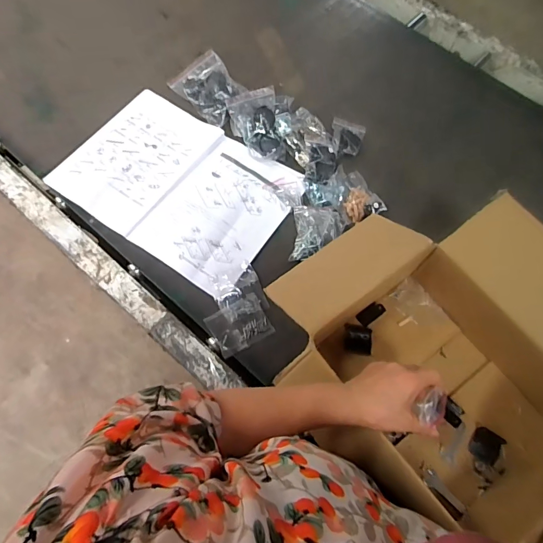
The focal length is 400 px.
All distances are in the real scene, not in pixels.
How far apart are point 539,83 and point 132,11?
983mm

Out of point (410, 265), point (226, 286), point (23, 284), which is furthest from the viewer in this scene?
point (23, 284)

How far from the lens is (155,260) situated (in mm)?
684

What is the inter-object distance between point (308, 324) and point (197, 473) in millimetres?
310

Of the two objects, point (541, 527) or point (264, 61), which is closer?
point (541, 527)

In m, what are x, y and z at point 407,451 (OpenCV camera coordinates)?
(0.205, 0.270, 0.596)

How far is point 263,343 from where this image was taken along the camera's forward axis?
644mm

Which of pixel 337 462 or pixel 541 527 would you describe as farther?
pixel 541 527

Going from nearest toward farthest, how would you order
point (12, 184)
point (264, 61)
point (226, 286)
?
point (226, 286) → point (12, 184) → point (264, 61)

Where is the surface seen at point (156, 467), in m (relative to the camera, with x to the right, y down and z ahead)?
(-0.069, 0.118, 0.238)

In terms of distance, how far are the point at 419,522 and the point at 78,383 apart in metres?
1.437

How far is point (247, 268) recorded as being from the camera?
68.1cm

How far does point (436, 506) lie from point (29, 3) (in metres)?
1.194

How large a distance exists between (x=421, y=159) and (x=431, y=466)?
55.3 cm

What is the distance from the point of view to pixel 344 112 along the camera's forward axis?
828 millimetres

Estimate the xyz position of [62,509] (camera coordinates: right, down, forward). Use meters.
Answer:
(-0.108, 0.123, 0.204)

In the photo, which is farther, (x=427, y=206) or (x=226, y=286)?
(x=427, y=206)

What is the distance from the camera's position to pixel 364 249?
0.627 metres

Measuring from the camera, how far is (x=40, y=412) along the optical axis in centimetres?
141.4

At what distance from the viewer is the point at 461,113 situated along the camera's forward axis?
833mm

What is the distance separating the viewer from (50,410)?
4.652 feet

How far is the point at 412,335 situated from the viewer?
0.638 metres

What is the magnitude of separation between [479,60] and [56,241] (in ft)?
3.511
